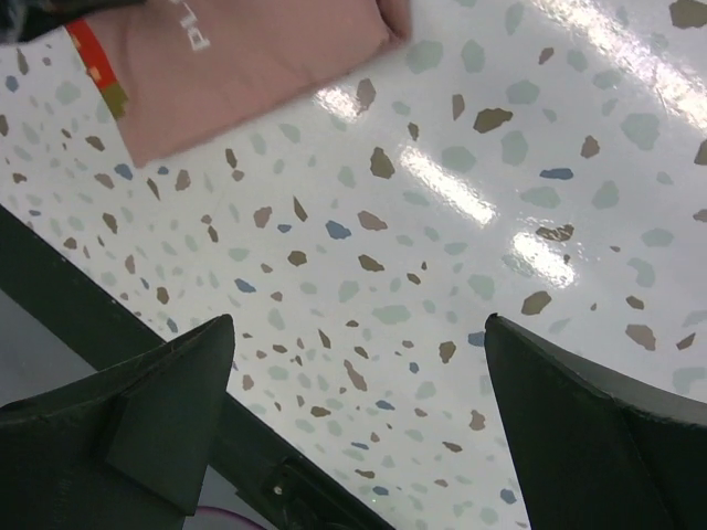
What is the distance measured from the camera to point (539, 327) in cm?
27.5

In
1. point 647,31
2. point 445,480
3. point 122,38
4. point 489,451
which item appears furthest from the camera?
point 445,480

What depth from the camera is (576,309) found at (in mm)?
261

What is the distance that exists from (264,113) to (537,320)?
0.22 m

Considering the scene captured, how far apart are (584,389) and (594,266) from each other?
0.19 m

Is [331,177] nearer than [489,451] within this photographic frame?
Yes

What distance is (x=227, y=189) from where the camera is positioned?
0.32 m

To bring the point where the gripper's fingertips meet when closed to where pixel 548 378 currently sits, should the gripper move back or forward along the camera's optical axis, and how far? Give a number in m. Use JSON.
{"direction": "back", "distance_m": 0.051}

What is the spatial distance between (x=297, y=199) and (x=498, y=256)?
0.455 feet

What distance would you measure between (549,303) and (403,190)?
4.45 inches

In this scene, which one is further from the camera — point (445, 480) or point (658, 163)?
point (445, 480)

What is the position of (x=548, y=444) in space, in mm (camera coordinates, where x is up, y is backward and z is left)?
(-40, -99, -43)

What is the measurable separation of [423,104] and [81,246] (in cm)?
35.1

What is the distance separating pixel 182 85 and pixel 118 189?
13.3 centimetres

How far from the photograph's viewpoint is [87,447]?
2.75 inches

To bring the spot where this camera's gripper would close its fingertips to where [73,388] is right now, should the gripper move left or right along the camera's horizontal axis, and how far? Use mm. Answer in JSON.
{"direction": "left", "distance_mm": 56}

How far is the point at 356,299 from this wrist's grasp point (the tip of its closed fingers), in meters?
0.17

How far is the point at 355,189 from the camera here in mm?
282

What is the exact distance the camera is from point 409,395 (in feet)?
1.11

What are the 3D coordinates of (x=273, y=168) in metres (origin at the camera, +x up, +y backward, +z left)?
(0.071, -0.297, 0.061)

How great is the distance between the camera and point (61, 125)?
1.160 ft

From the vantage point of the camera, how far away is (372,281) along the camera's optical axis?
0.31 m

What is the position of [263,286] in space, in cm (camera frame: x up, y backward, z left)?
(-1.2, -34.6, 7.9)

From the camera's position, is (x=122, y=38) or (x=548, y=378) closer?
(x=548, y=378)

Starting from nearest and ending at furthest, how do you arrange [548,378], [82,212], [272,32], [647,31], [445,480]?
[548,378] < [647,31] < [272,32] < [445,480] < [82,212]

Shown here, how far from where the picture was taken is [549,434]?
98mm

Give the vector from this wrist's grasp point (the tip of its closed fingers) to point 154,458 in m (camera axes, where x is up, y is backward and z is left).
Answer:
(-0.022, 0.058, 0.043)
